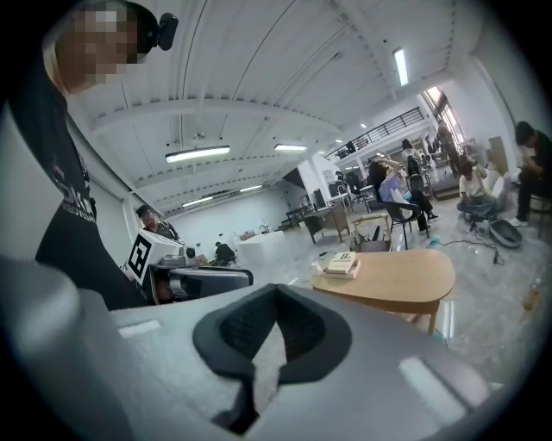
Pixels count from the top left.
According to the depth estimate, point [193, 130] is 1.77 metres from the camera.
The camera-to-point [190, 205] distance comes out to 4.40 metres.
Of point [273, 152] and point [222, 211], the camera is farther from point [222, 211].
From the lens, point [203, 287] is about 0.14 metres away.
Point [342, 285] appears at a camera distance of 0.76 metres.
